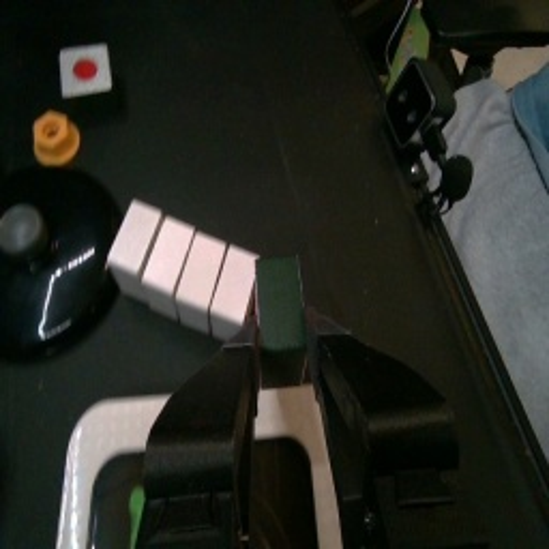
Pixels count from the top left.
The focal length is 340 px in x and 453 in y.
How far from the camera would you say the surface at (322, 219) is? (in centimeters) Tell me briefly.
The depth at the surface at (322, 219) is 32.2cm.

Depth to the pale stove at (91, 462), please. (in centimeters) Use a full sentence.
In this image, the depth of the pale stove at (91, 462) is roughly 19.8cm.

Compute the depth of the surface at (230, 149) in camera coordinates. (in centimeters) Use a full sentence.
The distance from the camera to the surface at (230, 149) is 33.9cm.

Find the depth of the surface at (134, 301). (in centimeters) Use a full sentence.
The distance between the lens and the surface at (134, 301) is 27.2cm.

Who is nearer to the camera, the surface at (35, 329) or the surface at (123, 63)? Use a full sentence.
Weighing the surface at (35, 329) against the surface at (123, 63) for camera distance, the nearer is the surface at (35, 329).

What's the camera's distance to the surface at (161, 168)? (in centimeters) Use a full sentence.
Along the camera's viewing axis, the surface at (161, 168) is 32.4cm out.

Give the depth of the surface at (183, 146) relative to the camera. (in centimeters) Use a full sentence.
The distance between the lens and the surface at (183, 146) is 33.5cm.

